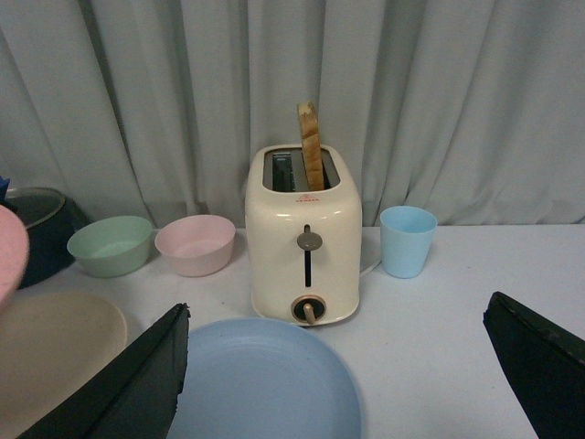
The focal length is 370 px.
Suppose the lens faces north horizontally: is the cream-beige plate at (59, 337) more to the east or west of the image centre?
west
Suppose the cream-beige plate at (59, 337) gets bumped rightward in the photo. Does that move it toward the centre?
yes
